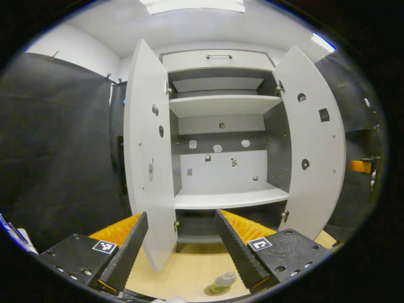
> How far off is the white cabinet near <222, 105> from whoever took this picture?
21 inches.
> Figure out whether the spot at pixel <283, 109> or the spot at pixel <156, 74> is nearer the camera.
The spot at pixel <156, 74>.
> Which is closer to the camera if you compare the cabinet shelves near <231, 197> and the spot at pixel <166, 244>?
The spot at pixel <166, 244>.
> How far from the camera would you say the spot at pixel <95, 88> is?
27 inches.
> Estimate, in the real 3D scene, the distance from the cabinet shelves near <231, 197> to the white cabinet near <222, 105>.
17 inches.
> Which of the spot at pixel <184, 108> or the spot at pixel <263, 119> is the shorter distance from the camera?
The spot at pixel <184, 108>.
